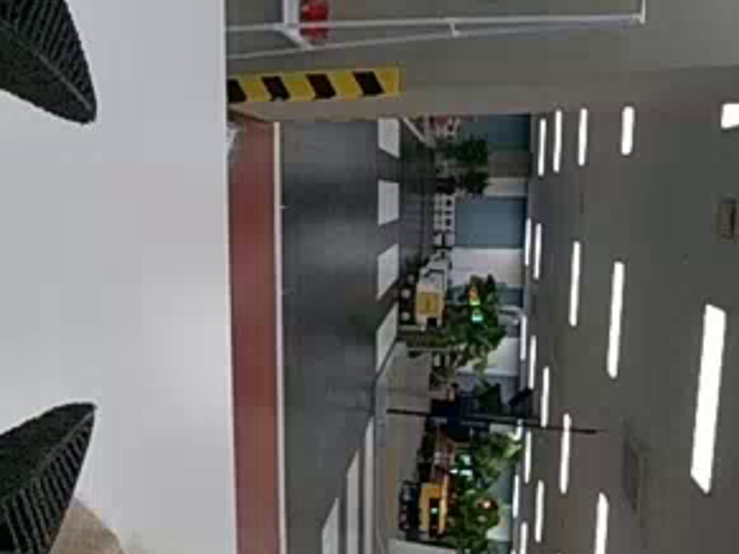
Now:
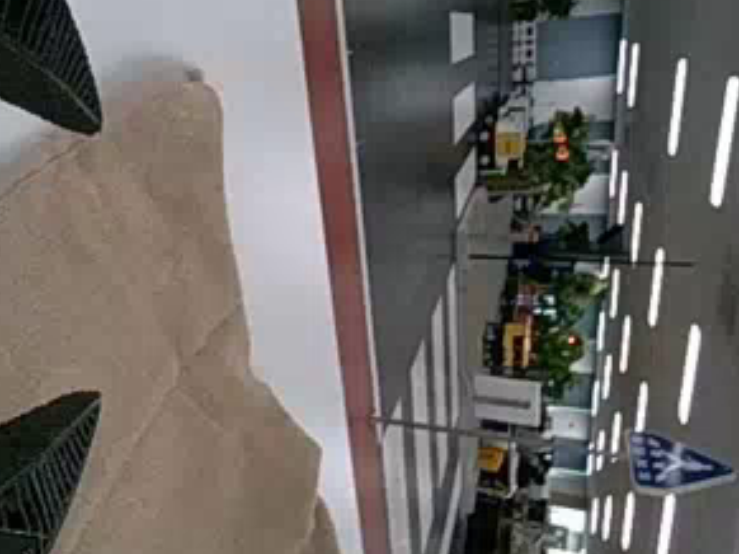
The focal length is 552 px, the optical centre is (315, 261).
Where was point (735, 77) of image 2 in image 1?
[619, 262]
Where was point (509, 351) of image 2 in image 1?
[425, 514]
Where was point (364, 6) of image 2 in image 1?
[298, 168]
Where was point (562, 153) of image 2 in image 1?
[477, 315]
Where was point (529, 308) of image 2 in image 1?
[446, 468]
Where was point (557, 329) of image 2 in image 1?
[473, 491]
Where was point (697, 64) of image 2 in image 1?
[588, 248]
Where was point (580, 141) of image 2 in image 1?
[493, 305]
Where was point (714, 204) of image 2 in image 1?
[611, 374]
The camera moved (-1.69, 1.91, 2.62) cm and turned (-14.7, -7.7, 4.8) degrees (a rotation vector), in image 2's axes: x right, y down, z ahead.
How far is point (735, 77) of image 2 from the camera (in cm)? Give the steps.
Same point in image 1: (619, 262)
Lens distortion: small
With the camera's turn undone = (619, 262) rotated by (14.7, 7.7, -4.8) degrees = (733, 77)
Shift in x = 733 - 735 = -2 px, too small to triangulate
Depth by eye ≈ 516.0 cm
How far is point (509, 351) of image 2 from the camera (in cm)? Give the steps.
Same point in image 1: (425, 514)
Lens distortion: small
With the camera's turn undone = (425, 514) rotated by (14.7, 7.7, -4.8) degrees = (508, 351)
Shift in x = 508 - 509 = -1 px, too small to triangulate
Depth by eye ≈ 896.6 cm
